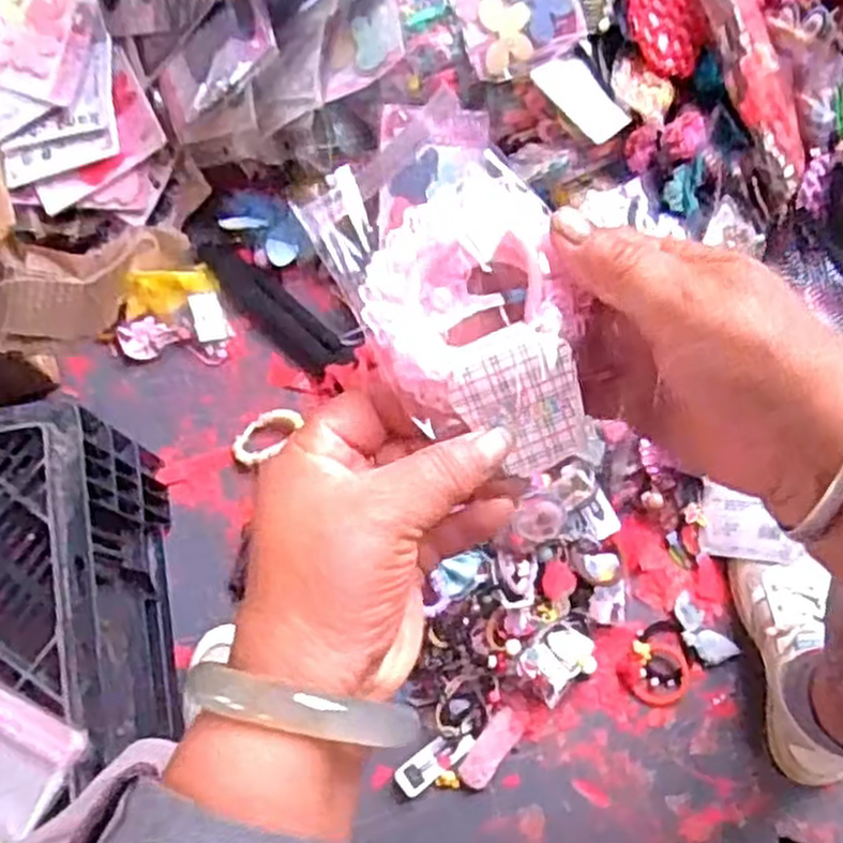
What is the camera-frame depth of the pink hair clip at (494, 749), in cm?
73.8
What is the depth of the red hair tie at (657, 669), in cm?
75.1
